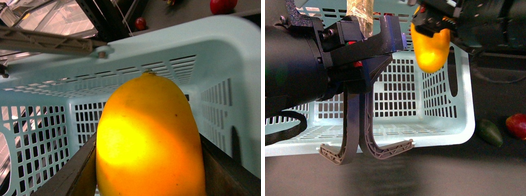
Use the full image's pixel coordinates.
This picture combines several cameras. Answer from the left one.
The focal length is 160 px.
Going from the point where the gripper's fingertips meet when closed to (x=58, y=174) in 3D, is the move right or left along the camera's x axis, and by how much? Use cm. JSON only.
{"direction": "left", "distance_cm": 3.7}

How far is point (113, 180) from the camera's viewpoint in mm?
71

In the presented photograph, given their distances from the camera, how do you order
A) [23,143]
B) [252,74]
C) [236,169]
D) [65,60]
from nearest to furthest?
[236,169] < [252,74] < [65,60] < [23,143]

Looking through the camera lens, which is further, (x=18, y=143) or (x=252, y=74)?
(x=18, y=143)

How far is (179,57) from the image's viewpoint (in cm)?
15.4

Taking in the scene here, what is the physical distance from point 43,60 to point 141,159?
155 millimetres

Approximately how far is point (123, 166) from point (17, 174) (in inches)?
11.85

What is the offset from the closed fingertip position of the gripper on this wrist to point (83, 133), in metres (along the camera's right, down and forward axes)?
(-0.123, 0.059, 0.294)

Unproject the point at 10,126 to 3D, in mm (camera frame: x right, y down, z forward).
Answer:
(-206, 45, 275)

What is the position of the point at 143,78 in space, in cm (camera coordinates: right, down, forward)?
(0.7, -1.2, 8.9)

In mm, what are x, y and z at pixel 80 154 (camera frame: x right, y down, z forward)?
(-23, 25, 74)

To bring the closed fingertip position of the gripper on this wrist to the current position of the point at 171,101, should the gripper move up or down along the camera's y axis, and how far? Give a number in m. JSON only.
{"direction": "up", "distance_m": 0.022}

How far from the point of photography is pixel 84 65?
0.534 ft

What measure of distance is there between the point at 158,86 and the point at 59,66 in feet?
0.408

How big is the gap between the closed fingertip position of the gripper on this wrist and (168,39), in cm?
8.1

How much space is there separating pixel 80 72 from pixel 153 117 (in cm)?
13.5

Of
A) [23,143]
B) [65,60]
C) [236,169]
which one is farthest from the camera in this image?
[23,143]

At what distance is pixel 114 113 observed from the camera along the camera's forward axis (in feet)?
0.254

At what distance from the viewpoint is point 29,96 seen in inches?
11.86

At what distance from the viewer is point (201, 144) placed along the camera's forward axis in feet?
0.252

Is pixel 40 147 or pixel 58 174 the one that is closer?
pixel 58 174

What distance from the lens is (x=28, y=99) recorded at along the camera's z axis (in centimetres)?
30.0

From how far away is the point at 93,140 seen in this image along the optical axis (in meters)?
0.085

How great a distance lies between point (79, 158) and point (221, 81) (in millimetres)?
153

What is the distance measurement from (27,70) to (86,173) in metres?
0.158

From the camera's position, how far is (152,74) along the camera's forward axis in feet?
0.309

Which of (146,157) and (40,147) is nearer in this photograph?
(146,157)
